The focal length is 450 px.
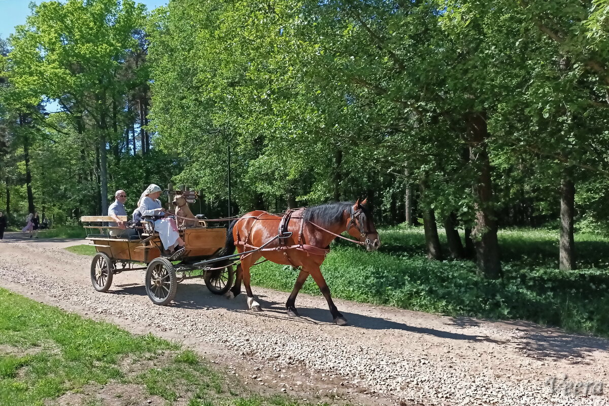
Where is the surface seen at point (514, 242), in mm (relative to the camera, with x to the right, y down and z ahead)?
(8970, 1699, 19125)

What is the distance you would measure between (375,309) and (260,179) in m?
11.1

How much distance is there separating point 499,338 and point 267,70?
9427 millimetres

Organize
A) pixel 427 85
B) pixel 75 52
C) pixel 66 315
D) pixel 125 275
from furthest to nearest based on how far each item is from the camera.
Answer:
pixel 75 52
pixel 125 275
pixel 427 85
pixel 66 315

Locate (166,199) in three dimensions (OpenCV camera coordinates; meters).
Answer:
(-8.78, -0.24, 28.59)

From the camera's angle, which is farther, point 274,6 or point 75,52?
point 75,52

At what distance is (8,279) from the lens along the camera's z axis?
35.9 feet

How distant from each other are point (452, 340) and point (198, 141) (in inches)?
685

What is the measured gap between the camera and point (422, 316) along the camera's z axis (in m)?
8.05

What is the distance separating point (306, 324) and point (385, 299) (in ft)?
8.19

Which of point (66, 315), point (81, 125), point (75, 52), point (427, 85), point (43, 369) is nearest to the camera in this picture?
point (43, 369)

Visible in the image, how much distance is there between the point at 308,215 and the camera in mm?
7398

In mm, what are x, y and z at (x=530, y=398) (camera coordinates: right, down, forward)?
(2302, 1987, 4566)

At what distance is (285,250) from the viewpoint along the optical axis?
297 inches

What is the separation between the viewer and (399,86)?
28.2 feet

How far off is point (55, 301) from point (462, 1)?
8.91 metres

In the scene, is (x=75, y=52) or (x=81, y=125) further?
(x=81, y=125)

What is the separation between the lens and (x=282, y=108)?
1078 cm

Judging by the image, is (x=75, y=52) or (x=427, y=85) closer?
(x=427, y=85)

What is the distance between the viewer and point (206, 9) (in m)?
19.4

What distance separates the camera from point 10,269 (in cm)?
1247

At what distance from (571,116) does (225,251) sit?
277 inches

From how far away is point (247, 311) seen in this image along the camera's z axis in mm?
7953
